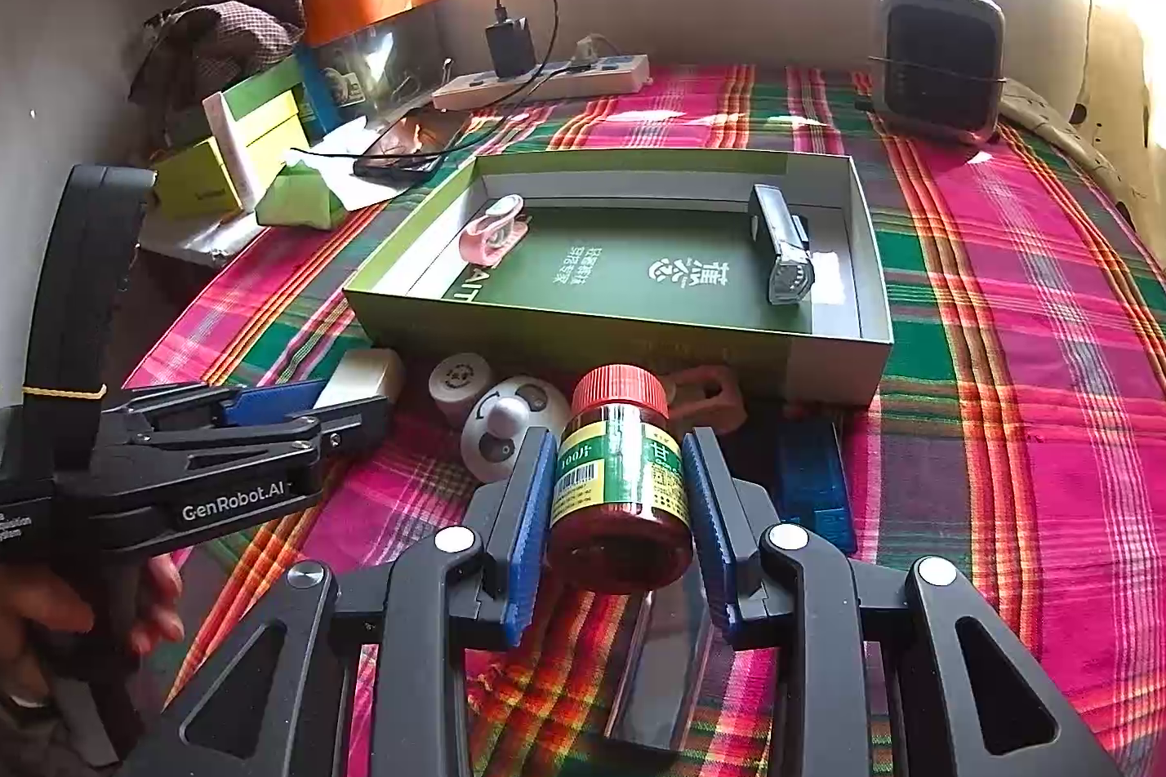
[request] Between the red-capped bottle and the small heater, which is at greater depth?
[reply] the small heater
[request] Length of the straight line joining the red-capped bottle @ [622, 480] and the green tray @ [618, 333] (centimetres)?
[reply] 8.8 centimeters
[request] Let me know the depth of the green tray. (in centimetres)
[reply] 18.2 centimeters
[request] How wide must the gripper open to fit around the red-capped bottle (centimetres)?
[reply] 2.8 centimeters
